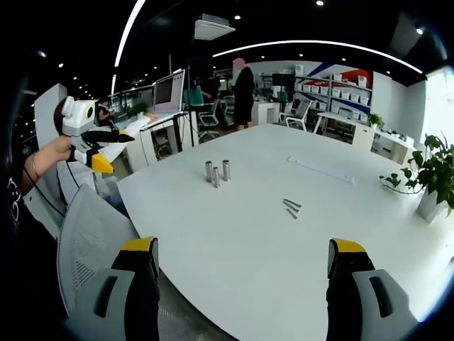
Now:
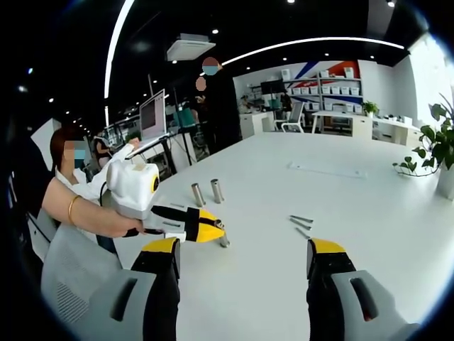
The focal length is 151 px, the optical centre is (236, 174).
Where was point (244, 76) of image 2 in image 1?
[257, 64]
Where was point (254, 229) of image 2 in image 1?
[255, 205]
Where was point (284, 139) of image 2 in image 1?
[288, 134]
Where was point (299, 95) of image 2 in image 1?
[308, 92]
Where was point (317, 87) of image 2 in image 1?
[327, 88]
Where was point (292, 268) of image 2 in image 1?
[282, 238]
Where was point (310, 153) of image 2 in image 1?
[308, 151]
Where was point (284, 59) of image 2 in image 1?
[301, 55]
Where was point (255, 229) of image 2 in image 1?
[256, 205]
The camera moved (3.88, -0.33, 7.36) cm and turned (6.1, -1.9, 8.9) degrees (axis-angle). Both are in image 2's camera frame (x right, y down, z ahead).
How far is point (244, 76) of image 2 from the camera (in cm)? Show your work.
Match in image 1: (257, 64)
Lens distortion: too large to triangulate
Depth by eye ~ 545.1 cm
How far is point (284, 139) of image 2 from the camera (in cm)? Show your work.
Match in image 1: (288, 134)
Lens distortion: small
With the camera's turn undone = (288, 134) rotated by (-6.1, 1.9, -8.9) degrees = (287, 143)
Parallax in y = 143 - 139 = 4 px, too small to triangulate
Depth by eye ~ 90.0 cm
